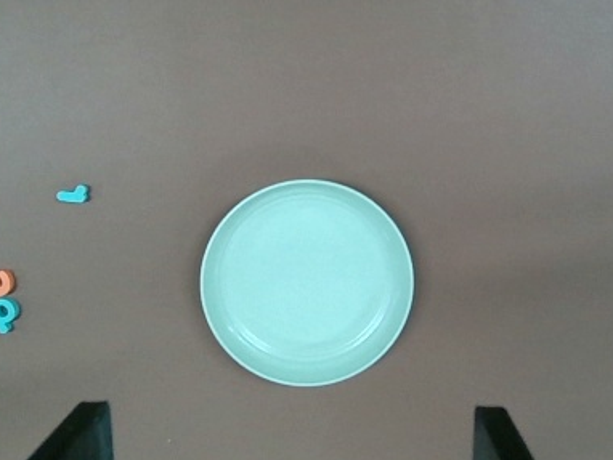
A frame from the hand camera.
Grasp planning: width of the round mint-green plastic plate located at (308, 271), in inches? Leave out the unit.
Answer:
7.8
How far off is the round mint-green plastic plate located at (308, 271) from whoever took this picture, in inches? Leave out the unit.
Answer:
23.5
